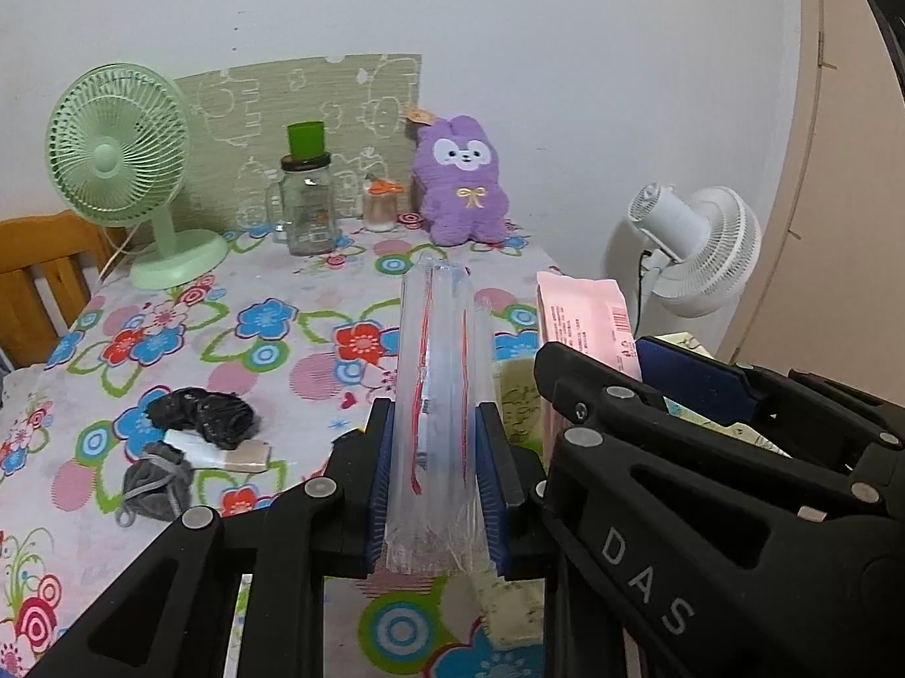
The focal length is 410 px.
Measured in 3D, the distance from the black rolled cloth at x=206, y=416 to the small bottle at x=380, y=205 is 428mm.
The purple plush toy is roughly 125mm across.
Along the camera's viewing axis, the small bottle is 611mm out.
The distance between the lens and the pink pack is 149mm.
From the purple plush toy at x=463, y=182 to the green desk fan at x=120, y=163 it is 466mm.
